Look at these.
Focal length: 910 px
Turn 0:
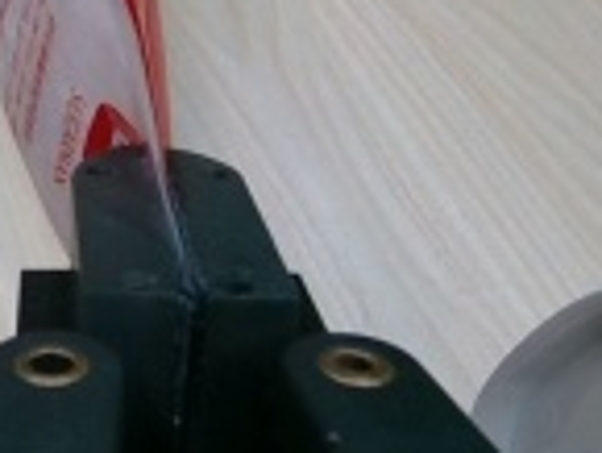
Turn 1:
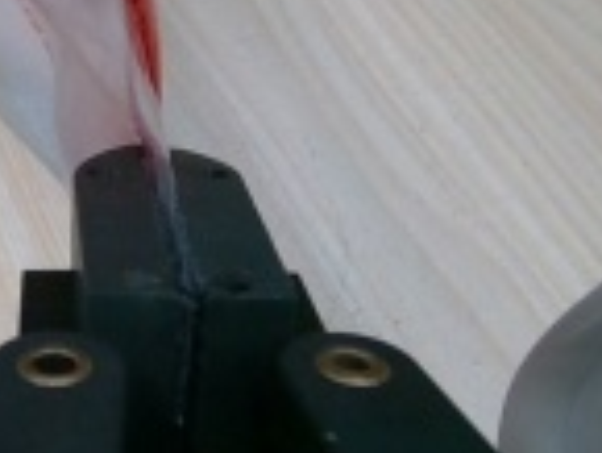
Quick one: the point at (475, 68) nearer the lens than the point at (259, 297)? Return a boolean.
false
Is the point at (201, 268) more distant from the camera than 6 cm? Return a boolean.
true
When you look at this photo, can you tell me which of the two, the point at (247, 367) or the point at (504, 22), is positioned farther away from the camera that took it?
point at (504, 22)
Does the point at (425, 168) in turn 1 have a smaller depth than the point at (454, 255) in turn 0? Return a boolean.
true
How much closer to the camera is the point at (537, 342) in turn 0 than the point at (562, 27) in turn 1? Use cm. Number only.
15.4
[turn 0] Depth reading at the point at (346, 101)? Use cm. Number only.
39.3
